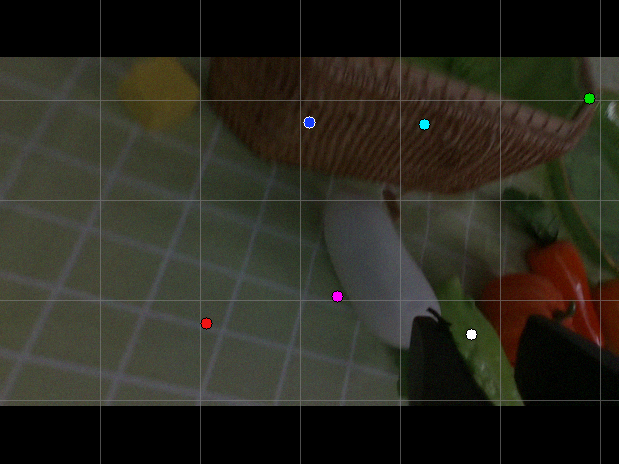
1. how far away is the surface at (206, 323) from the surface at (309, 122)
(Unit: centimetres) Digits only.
13.8
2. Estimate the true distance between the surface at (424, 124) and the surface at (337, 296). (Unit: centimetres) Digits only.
13.5
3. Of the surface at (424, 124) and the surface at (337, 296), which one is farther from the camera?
surface at (337, 296)
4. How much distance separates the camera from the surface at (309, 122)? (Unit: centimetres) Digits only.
26.5
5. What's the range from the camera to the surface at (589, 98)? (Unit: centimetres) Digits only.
30.8
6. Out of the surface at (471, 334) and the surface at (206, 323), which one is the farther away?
surface at (471, 334)
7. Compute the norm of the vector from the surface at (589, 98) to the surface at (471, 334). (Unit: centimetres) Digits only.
18.6
